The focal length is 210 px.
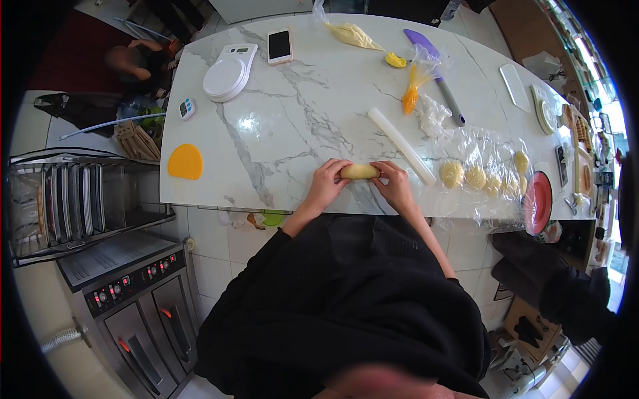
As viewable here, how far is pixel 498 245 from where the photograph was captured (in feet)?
3.604

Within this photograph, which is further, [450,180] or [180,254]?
[180,254]

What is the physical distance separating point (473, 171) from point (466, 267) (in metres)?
1.311

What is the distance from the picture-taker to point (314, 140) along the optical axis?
468mm

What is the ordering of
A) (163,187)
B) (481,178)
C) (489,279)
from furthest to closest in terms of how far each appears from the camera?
(489,279), (163,187), (481,178)

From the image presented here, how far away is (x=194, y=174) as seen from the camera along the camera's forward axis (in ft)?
1.657

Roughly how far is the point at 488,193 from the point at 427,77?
0.335 m

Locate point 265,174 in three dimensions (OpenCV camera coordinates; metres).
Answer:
(-0.132, -0.070, 0.487)

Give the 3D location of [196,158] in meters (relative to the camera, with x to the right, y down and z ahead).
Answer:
(-0.352, -0.129, 0.500)

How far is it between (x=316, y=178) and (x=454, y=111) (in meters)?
0.402

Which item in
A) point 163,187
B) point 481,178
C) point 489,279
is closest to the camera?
point 481,178

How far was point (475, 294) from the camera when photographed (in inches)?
50.35

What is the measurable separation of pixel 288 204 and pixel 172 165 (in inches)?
15.73

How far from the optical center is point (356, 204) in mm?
469

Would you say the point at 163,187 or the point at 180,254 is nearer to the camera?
the point at 163,187

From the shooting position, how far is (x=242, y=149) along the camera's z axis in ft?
1.601

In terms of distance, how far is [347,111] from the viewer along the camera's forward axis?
45.2cm

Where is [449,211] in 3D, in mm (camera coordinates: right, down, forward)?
(311, 20, 424)

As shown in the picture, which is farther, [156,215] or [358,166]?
[156,215]

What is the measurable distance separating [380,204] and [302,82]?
0.358 metres

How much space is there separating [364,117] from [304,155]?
170 millimetres

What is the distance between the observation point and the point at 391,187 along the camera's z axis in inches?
15.80

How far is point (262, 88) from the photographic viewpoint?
1.526ft
